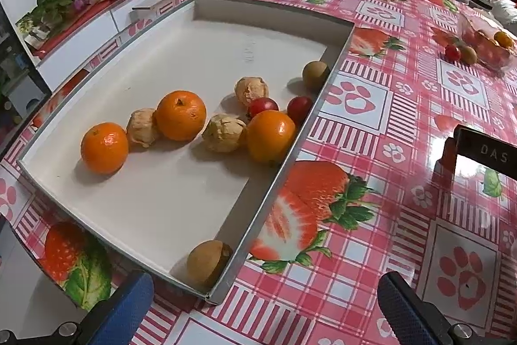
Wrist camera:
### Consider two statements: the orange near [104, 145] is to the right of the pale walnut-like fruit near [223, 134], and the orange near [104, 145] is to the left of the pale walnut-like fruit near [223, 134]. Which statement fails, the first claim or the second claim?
the first claim

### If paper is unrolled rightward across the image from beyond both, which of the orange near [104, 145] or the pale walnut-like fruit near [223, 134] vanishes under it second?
the pale walnut-like fruit

